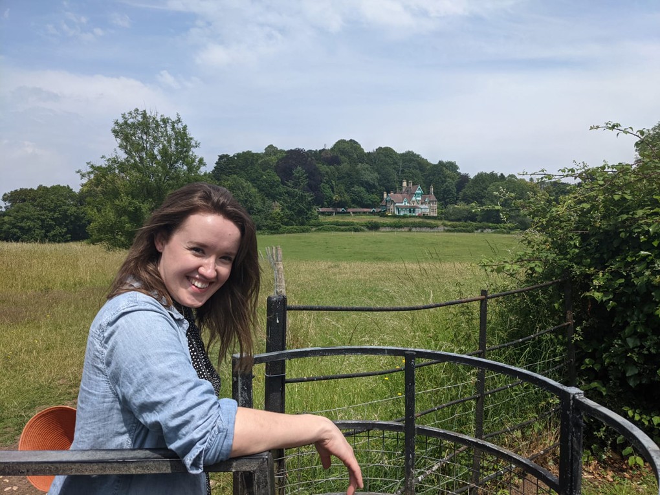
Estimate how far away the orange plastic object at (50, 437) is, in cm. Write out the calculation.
Opposite edges: (73, 407), (33, 486)
Physical size ≈ 27.6 cm
Size in the image = sqrt((73 - 33)^2 + (486 - 407)^2) = 89 px
Focal length ≈ 500 px
Depth = focal length * physical size / size in the image = 500 * 27.6 / 89 = 155.1 cm
